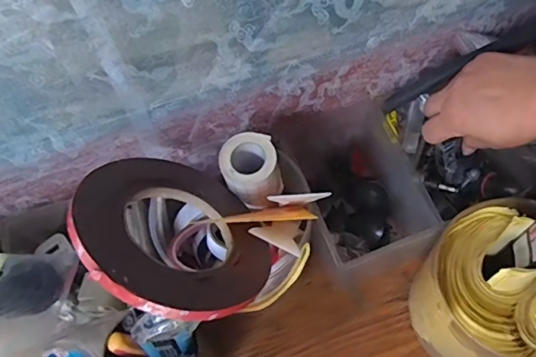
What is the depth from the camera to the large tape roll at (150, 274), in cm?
34.0
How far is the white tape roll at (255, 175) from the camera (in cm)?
40.4
